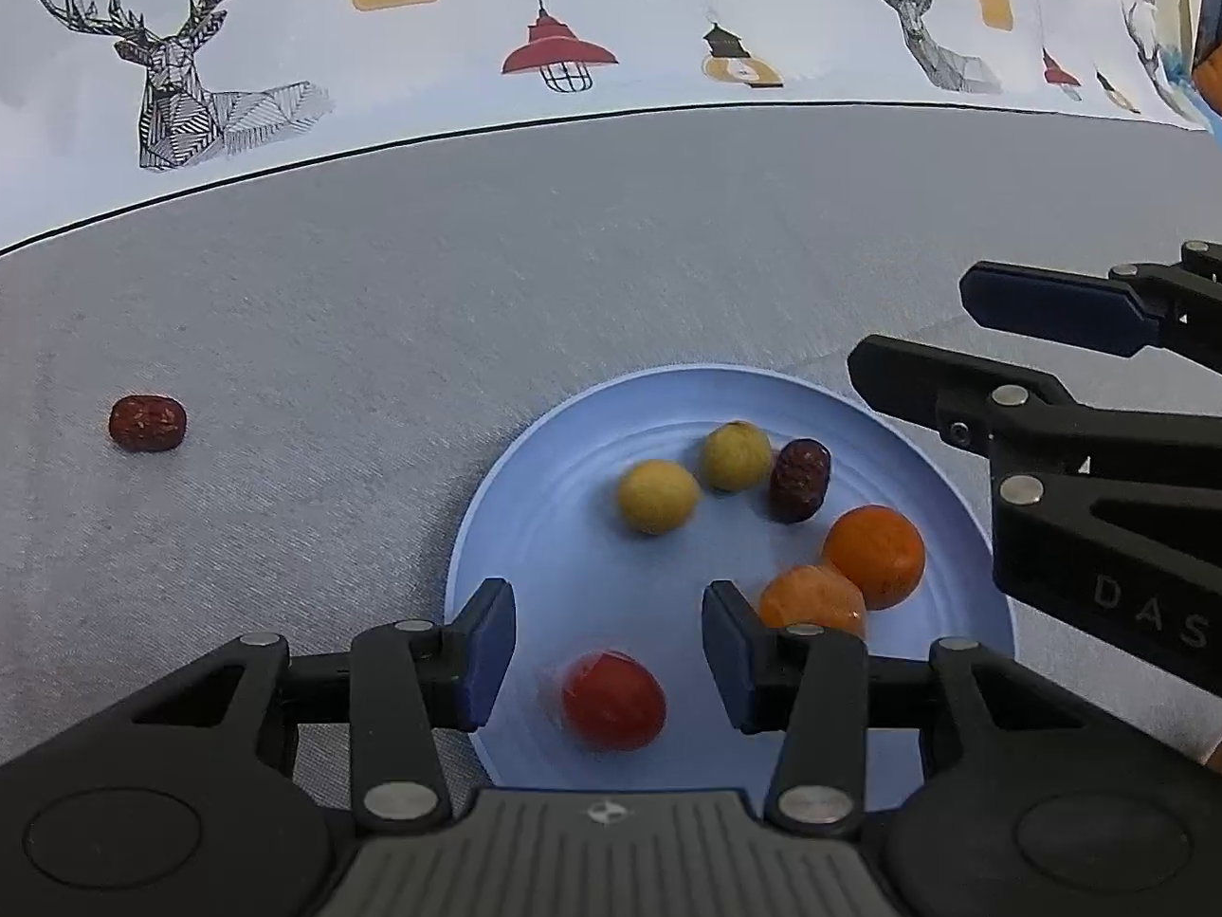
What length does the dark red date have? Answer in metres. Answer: Approx. 0.034 m.
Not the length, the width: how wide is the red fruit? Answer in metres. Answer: Approx. 0.032 m.
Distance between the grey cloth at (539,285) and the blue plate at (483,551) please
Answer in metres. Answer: Approx. 0.144 m.
